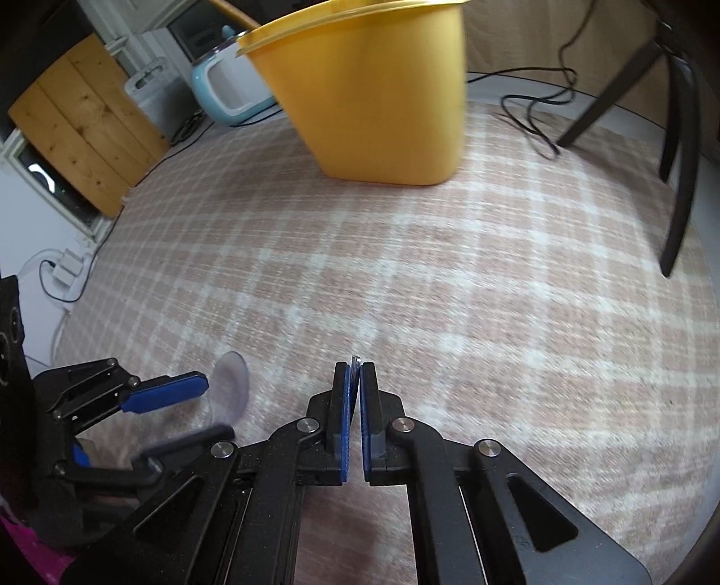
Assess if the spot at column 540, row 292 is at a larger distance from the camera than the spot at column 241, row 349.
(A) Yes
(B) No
(B) No
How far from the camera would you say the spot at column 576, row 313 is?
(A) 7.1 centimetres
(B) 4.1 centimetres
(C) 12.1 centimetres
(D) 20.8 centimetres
(C) 12.1 centimetres
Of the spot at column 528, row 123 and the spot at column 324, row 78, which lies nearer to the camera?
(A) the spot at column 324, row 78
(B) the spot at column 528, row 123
(A) the spot at column 324, row 78
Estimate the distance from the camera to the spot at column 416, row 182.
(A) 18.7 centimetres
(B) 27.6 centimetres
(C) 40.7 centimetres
(A) 18.7 centimetres
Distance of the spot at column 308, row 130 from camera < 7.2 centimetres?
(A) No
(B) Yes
(A) No
